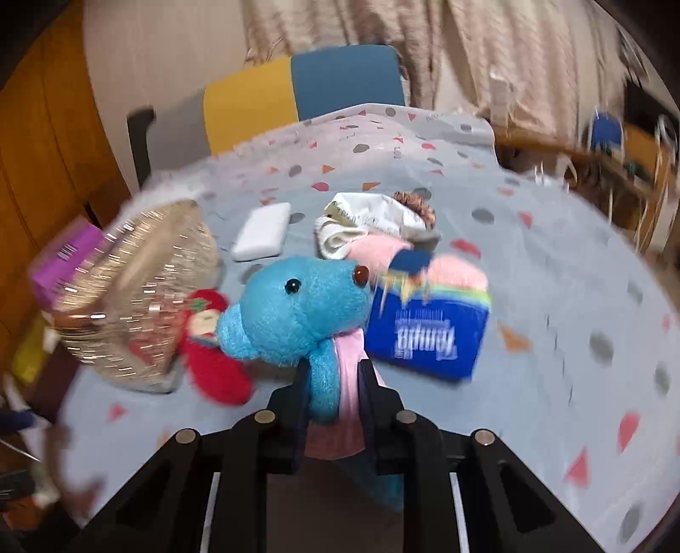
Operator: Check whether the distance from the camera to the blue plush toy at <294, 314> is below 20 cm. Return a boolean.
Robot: True
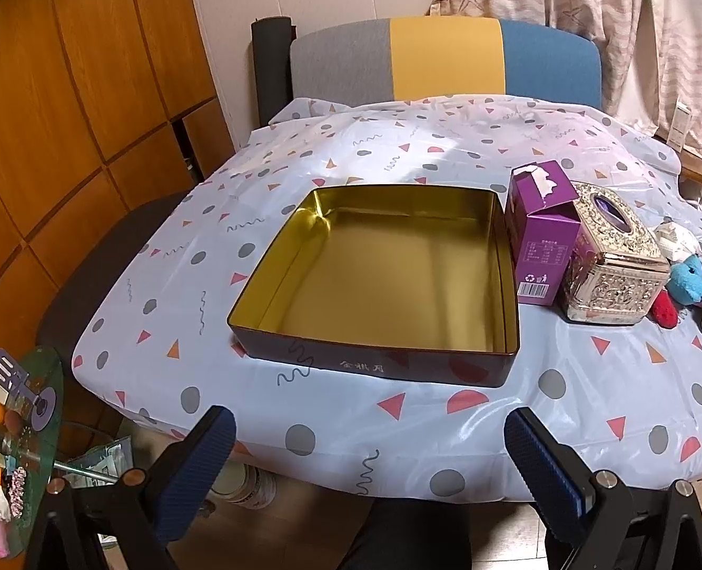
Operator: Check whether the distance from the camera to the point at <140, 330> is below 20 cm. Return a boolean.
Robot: False
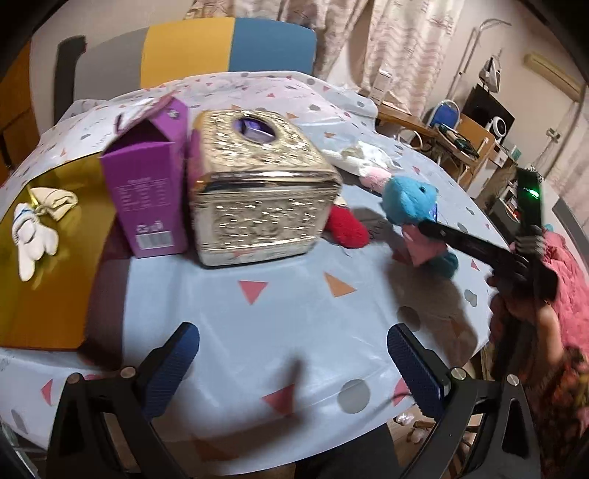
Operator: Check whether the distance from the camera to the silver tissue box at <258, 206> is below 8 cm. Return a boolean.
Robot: False
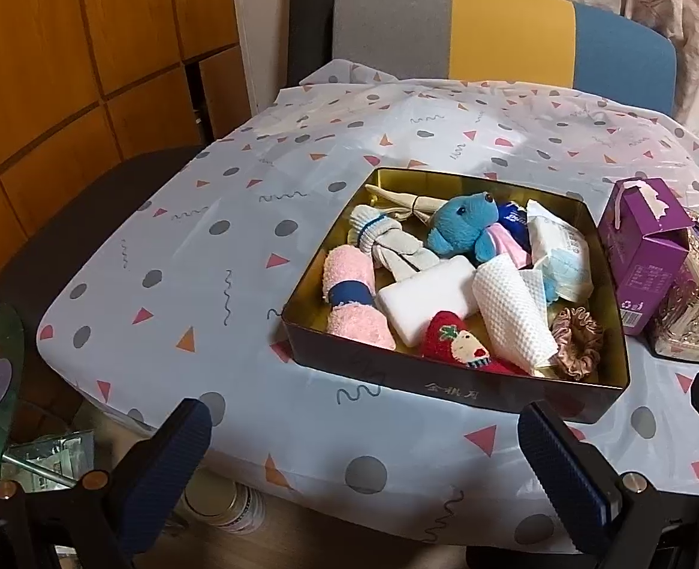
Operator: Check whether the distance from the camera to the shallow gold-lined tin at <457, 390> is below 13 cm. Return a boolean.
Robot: False
